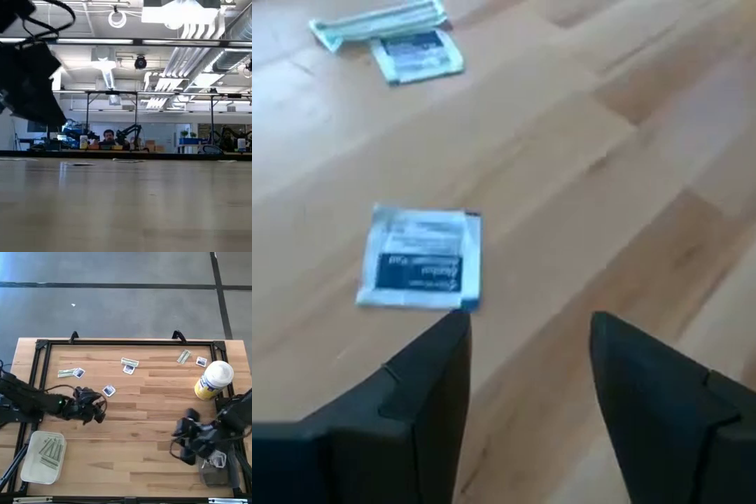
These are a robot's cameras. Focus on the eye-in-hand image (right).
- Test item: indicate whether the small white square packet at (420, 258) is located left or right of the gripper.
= left
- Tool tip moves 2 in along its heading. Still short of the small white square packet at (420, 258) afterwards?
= yes
